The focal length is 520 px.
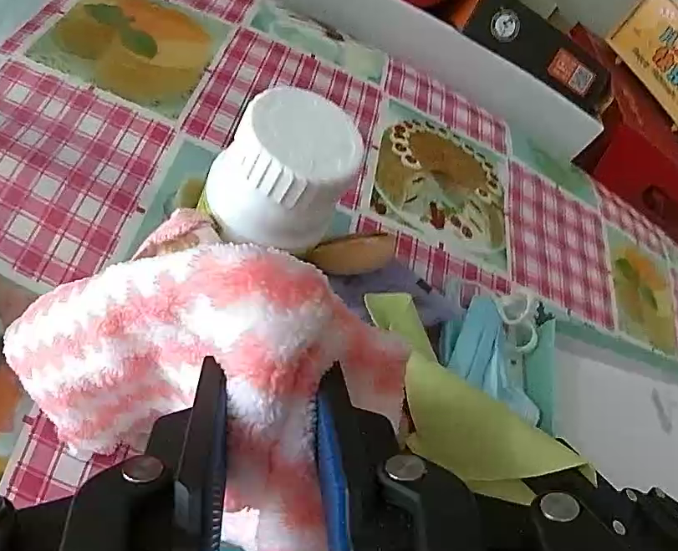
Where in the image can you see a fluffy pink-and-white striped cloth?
(182, 326)

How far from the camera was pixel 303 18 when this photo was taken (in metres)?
0.394

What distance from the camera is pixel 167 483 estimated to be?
7.5cm

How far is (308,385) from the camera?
10.6 cm

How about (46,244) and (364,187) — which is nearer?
(46,244)

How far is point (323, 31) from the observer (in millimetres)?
396

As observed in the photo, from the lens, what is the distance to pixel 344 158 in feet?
0.646

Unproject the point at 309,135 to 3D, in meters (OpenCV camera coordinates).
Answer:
(-0.011, -0.054, 0.195)

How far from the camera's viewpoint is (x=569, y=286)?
0.389 metres

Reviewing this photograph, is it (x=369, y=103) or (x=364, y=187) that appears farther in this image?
(x=369, y=103)

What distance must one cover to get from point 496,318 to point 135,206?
8.51 inches

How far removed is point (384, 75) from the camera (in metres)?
0.402

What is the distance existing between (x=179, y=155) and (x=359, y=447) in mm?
240

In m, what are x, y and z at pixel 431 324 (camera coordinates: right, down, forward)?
(0.051, 0.027, 0.280)

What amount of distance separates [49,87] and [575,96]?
49.4 cm

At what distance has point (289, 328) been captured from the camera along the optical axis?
0.340 ft

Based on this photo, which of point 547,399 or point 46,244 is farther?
point 547,399

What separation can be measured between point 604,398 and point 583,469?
19.3 cm
